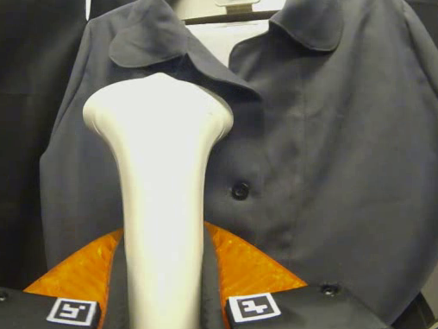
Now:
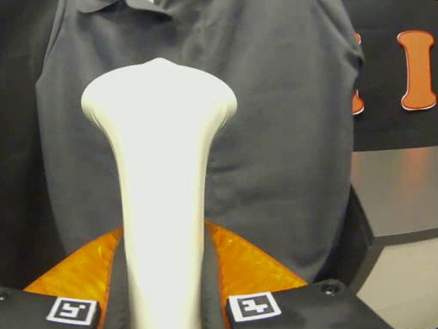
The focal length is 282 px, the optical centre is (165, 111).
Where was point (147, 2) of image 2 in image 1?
[221, 66]
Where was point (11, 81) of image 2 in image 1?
[4, 121]
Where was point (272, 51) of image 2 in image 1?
[385, 156]
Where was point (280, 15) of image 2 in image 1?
[394, 107]
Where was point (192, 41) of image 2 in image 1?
[285, 134]
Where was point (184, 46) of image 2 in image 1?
[272, 140]
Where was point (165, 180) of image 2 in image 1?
moved
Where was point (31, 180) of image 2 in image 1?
[15, 235]
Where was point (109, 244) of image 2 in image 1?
on the gripper
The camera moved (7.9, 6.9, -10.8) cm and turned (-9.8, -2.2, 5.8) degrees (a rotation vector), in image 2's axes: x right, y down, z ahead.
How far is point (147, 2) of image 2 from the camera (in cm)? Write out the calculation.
In image 1: (221, 66)
Lens distortion: too large to triangulate
Depth by eye ≈ 34.6 cm
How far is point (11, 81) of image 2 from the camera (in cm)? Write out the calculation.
In image 1: (4, 121)
Lens distortion: too large to triangulate
Depth by eye ≈ 85.5 cm
